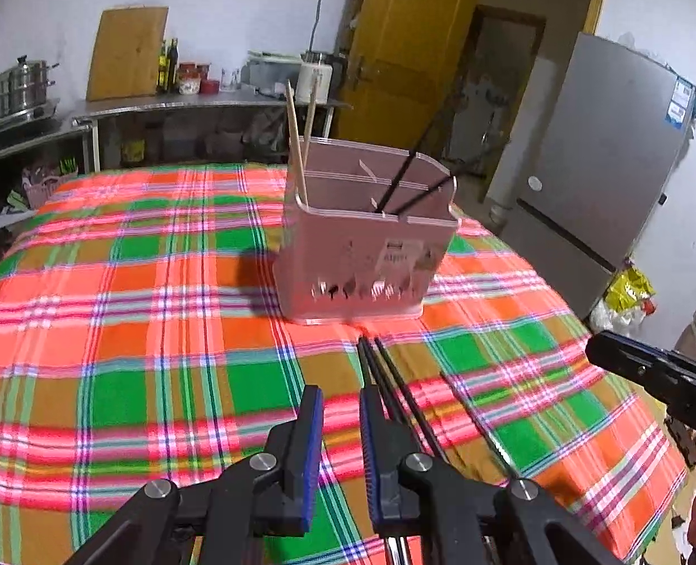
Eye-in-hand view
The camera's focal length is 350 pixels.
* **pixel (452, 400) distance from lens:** 270 mm
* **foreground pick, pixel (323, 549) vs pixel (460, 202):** pixel (323, 549)
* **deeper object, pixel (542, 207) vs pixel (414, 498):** pixel (542, 207)
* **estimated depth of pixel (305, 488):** 69 mm
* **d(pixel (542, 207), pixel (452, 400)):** 1161 mm
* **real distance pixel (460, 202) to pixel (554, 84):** 1456 mm
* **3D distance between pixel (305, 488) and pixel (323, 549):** 139 mm
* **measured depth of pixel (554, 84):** 2199 mm
